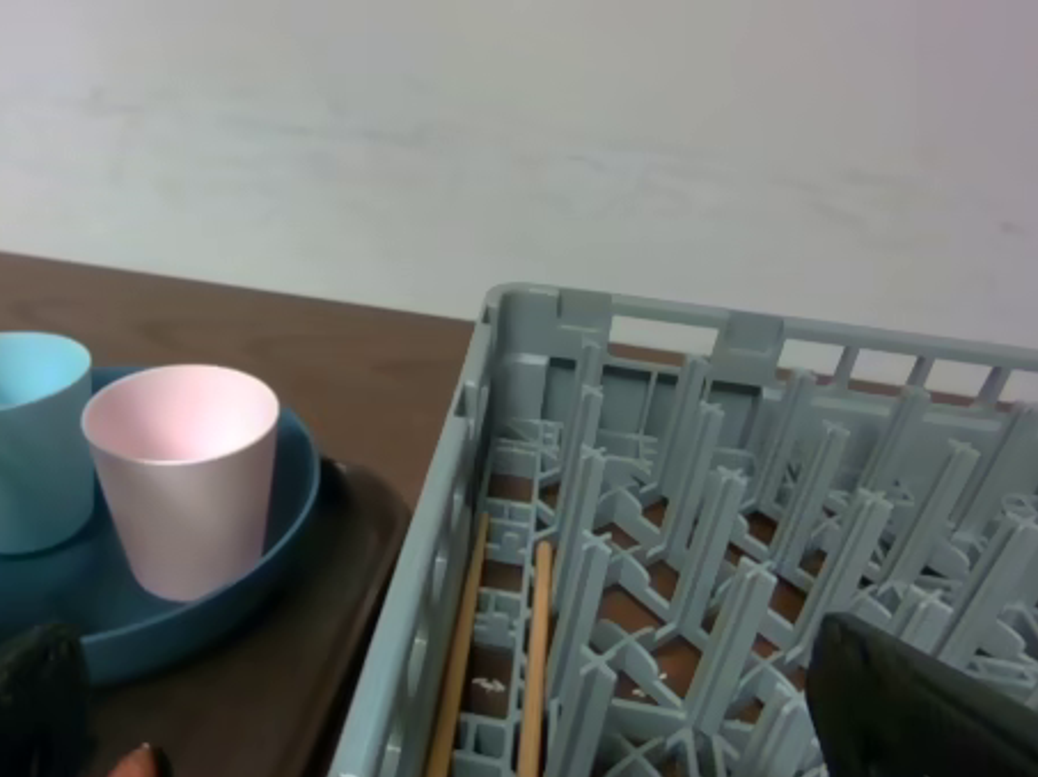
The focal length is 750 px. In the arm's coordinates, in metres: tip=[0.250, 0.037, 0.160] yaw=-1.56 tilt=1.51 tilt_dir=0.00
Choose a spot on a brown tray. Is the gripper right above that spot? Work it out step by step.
Brown tray: at (237, 711)
Spot straight below the gripper: below the picture
Gap right in the picture ≈ -0.066 m
Gap up in the picture ≈ 0.124 m
Picture right, in the arm's axes = (cos(yaw), sin(yaw)) = (cos(-1.56), sin(-1.56)) = (0.011, -1.000)
Picture up, in the arm's axes = (-sin(yaw), cos(yaw)) = (1.000, 0.011)
Move = gap right × picture right + gap up × picture up = -0.066 × (0.011, -1.000) + 0.124 × (1.000, 0.011) = (0.123, 0.067) m
New position = tip + move = (0.250, 0.037) + (0.123, 0.067) = (0.373, 0.104) m
Distance to move = √(0.123² + 0.067²) = 0.140 m
Lined up (within 0.02 m)? 0.140 ≥ 0.02, so no
